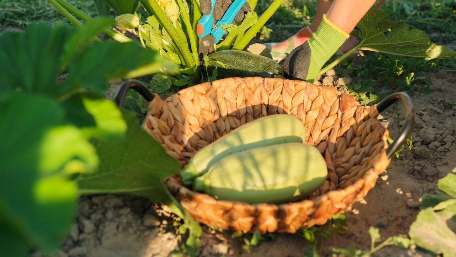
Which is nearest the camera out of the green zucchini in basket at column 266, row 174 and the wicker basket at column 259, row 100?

The green zucchini in basket

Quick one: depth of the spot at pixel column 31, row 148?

26 inches

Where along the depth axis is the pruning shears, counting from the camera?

45 inches

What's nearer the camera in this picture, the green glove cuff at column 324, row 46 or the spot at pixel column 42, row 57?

The spot at pixel column 42, row 57

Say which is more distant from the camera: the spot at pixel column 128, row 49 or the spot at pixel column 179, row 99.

The spot at pixel column 179, row 99

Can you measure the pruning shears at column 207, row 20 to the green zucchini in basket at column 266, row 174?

15 inches

